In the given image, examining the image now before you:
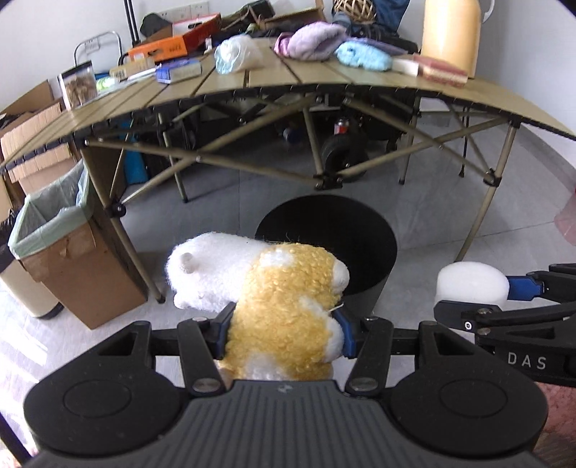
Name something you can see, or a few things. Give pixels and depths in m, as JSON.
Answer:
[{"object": "folding slat table", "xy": [273, 84], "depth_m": 0.253}]

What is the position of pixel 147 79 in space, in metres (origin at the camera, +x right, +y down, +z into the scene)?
(-0.284, -0.326, 0.422)

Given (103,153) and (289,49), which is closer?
(289,49)

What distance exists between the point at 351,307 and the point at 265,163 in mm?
871

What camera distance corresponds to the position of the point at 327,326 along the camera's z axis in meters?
0.108

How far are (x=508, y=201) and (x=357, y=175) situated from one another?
746mm

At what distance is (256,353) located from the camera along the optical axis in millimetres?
101

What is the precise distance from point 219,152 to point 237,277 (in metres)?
1.178

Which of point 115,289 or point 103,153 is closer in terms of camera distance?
point 115,289

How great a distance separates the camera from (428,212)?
84.6cm

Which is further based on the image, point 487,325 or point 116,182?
point 116,182

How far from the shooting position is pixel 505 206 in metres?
0.868

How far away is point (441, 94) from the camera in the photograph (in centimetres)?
25.8

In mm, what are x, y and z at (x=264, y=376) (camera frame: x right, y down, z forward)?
(-9, 55, 97)

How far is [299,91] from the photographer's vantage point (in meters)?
0.257

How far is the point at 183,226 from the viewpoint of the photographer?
33.28 inches

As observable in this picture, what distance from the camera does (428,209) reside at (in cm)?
85.7

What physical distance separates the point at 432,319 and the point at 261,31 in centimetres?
94.1
